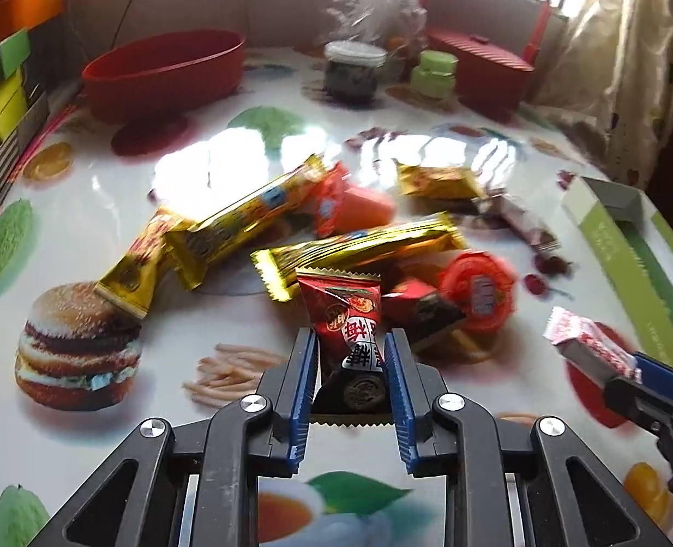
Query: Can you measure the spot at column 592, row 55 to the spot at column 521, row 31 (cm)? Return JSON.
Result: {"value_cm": 20.7}
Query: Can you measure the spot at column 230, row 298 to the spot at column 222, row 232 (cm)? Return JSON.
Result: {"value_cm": 3.7}
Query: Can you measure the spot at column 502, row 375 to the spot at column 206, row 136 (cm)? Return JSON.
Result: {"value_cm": 30.3}
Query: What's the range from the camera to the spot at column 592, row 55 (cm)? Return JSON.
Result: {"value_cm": 50.9}
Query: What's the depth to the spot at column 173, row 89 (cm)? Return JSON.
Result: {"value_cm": 27.4}
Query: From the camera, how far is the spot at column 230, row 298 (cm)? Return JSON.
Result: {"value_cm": 18.1}
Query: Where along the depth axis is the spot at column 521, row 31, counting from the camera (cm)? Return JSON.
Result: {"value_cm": 53.9}
